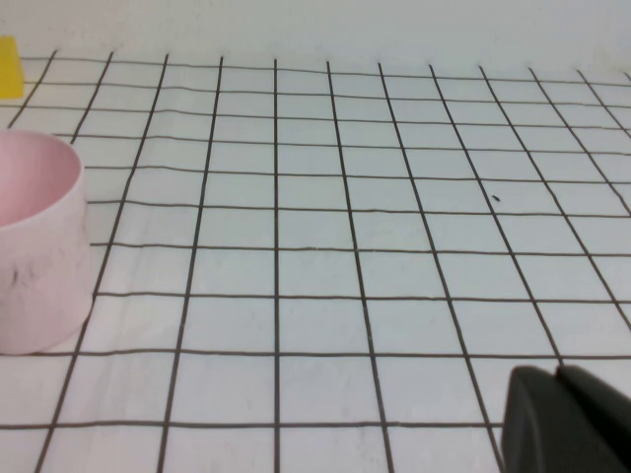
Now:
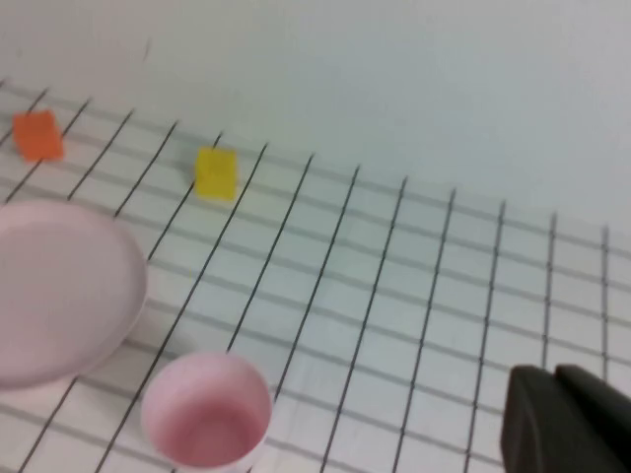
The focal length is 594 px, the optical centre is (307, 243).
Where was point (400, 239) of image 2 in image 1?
[232, 101]
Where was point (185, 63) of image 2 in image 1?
out of view
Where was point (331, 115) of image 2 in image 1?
out of view
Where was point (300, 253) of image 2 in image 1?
[115, 127]
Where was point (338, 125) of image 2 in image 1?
[133, 3]
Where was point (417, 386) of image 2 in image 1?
[284, 209]
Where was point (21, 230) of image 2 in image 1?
out of view
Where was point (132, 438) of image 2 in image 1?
out of view
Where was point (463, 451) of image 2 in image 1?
[352, 252]
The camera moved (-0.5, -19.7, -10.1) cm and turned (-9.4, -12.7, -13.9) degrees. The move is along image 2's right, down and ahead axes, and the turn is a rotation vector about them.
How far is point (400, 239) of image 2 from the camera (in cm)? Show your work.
Match in image 1: (232, 101)
Lens distortion: small
Without the rotation = (232, 101) rotated by (9.4, 12.7, 13.9) degrees = (414, -6)
Shift in y = -6 - 239 = -245 px
Pixels from centre = -6 - 243 = -249 px
Depth = (focal length · move down - pixels from centre · move ahead) / shift = (594 · (-19.7) - (-249) · (-10.1)) / (-245) = (-11701.8 - 2514.9) / (-245) = -14216.7 / (-245) = 58.0 cm
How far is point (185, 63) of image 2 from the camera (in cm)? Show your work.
Match in image 1: out of view, so can't triangulate
Depth ≈ 59.9 cm
